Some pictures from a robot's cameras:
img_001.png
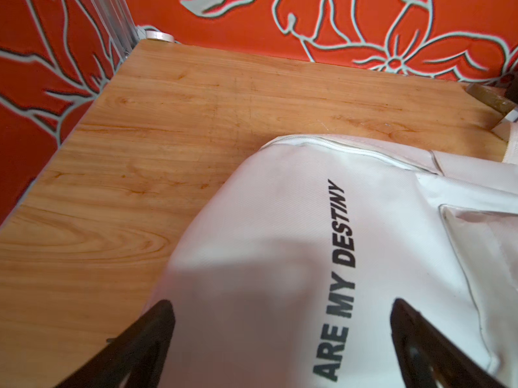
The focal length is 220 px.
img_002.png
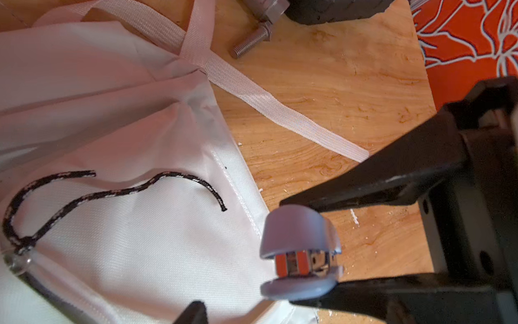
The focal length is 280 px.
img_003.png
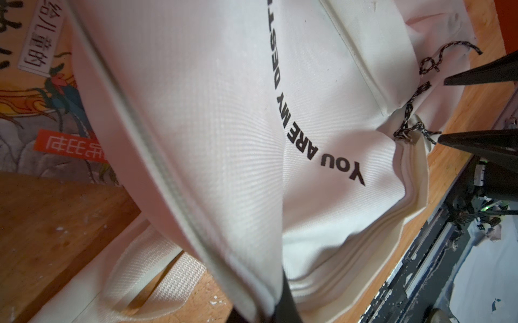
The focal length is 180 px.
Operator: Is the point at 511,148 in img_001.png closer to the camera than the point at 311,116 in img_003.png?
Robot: Nope.
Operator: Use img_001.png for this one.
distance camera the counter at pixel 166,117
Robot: 31.3 cm.
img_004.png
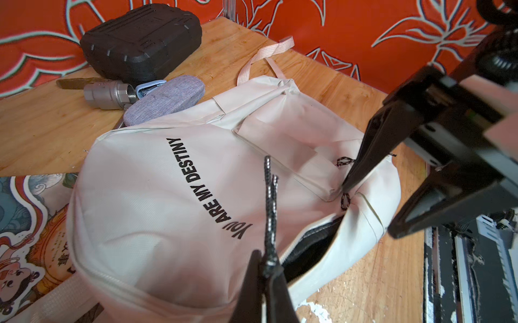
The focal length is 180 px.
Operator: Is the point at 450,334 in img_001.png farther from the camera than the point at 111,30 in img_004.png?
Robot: Nope.
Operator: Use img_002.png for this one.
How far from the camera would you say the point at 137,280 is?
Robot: 16.8 cm.
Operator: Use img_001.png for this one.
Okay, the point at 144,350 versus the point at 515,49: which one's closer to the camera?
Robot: The point at 144,350.
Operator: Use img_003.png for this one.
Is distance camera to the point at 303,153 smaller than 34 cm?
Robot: Yep.
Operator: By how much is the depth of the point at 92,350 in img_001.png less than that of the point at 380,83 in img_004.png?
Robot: 40.7 cm.
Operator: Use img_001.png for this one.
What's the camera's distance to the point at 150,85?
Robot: 34.5 cm.
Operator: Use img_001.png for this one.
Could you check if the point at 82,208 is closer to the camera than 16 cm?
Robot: Nope.
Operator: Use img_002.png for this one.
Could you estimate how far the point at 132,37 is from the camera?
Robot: 23.2 cm.
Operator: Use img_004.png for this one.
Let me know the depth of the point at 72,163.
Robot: 26.9 cm.
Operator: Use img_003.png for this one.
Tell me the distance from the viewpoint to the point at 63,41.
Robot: 11.4 cm.
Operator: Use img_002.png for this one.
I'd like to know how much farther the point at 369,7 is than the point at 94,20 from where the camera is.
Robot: 18.2 cm.
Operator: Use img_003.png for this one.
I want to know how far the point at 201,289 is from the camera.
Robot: 15.4 cm.
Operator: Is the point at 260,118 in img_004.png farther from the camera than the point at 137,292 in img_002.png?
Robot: Yep.
